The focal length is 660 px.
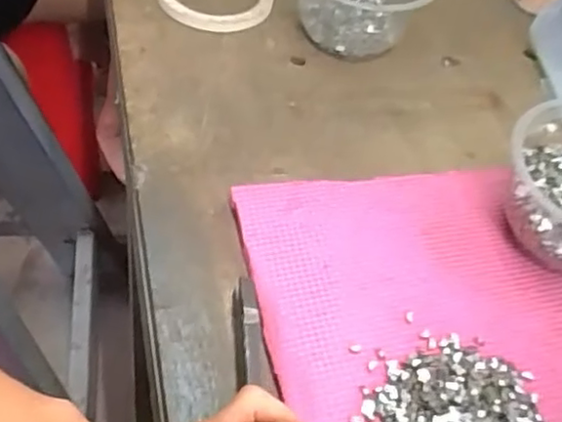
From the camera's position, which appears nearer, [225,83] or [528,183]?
[528,183]

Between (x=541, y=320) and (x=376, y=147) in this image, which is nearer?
(x=541, y=320)

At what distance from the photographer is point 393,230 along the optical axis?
1.369 feet

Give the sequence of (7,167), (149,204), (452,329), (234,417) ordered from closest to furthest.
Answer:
(234,417) < (452,329) < (149,204) < (7,167)

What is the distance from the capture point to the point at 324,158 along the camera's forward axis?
446 millimetres

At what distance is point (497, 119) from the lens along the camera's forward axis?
1.681ft

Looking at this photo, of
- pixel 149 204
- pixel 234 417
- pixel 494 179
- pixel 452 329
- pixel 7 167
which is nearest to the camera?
pixel 234 417

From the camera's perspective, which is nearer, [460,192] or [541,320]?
[541,320]

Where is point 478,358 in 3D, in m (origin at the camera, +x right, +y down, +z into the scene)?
(0.106, 0.079, 0.362)

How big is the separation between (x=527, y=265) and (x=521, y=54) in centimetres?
23.7

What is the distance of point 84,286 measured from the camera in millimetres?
978

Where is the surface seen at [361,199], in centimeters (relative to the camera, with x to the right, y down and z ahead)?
(5.1, -0.7, 42.9)

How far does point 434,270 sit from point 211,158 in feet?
0.530

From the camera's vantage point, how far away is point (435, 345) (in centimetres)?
36.8

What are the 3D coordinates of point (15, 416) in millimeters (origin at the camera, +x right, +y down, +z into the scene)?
(-122, 94, 293)

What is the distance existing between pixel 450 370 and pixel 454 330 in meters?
0.031

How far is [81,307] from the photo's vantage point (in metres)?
0.986

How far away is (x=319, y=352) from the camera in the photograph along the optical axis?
1.175 ft

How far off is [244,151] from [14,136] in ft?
1.611

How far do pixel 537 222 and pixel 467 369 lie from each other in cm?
10.4

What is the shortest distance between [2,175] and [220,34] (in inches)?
21.19

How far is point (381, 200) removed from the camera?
431mm

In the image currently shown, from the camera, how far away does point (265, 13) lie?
0.542 metres
